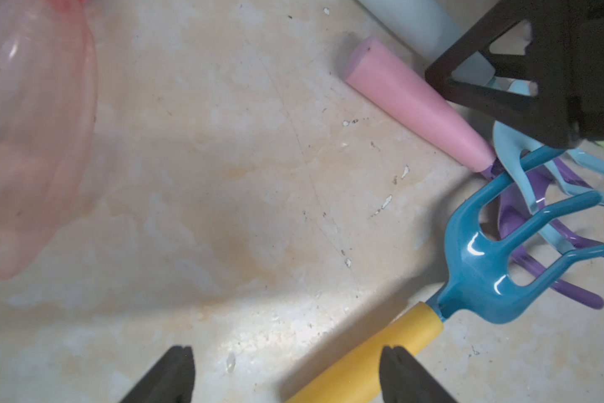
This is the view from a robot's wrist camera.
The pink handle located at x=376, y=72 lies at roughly 15.1 cm from the camera.
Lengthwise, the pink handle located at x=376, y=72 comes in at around 10.3 cm.
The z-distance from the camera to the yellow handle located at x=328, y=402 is 15.2 cm.
